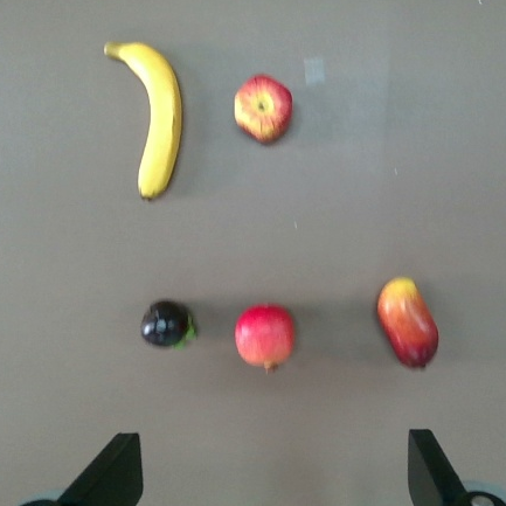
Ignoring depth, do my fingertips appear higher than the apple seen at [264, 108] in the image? No.
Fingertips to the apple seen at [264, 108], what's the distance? About 44.4 centimeters straight-line.
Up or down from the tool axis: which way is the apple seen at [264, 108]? Move the gripper up.
